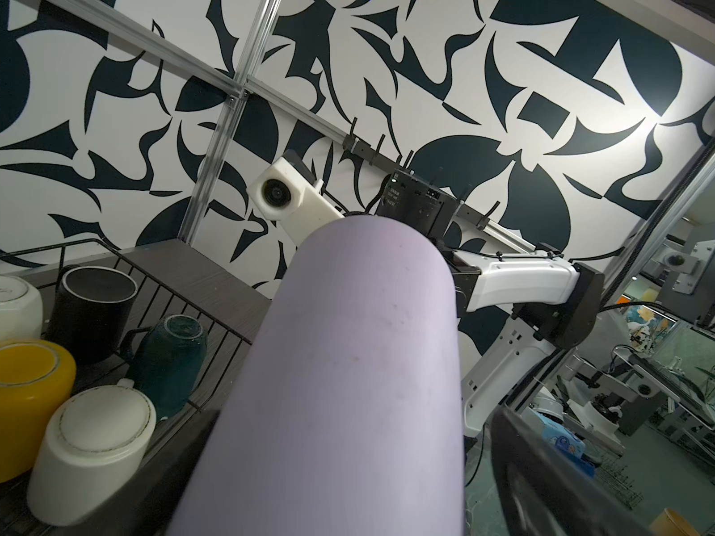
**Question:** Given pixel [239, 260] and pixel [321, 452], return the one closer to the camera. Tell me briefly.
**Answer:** Pixel [321, 452].

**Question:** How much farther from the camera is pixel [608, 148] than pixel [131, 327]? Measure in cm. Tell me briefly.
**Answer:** My estimate is 15.2 centimetres.

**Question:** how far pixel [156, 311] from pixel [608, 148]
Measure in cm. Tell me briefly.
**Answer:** My estimate is 101.8 centimetres.

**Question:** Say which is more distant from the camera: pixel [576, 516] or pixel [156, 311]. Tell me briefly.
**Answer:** Farther: pixel [156, 311]

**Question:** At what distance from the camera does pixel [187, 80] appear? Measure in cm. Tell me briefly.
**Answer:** 63.9 centimetres or so.

